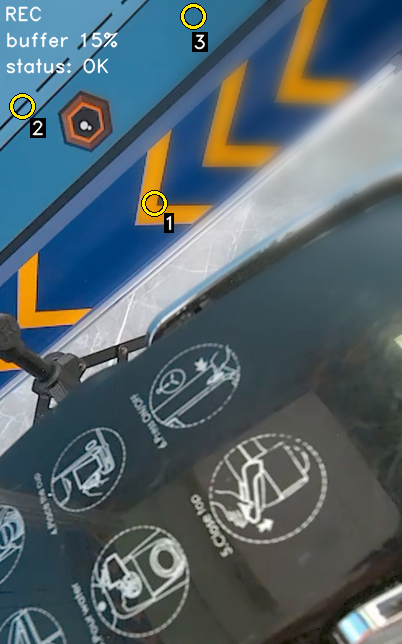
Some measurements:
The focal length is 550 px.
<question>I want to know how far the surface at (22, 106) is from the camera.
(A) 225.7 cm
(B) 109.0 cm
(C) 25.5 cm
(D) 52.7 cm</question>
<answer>(D) 52.7 cm</answer>
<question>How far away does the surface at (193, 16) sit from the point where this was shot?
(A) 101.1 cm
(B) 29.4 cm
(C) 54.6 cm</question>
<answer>(C) 54.6 cm</answer>
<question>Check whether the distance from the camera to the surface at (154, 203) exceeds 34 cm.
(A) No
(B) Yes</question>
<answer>(B) Yes</answer>
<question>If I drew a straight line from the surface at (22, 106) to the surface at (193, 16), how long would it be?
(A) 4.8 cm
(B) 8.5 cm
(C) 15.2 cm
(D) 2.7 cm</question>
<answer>(C) 15.2 cm</answer>
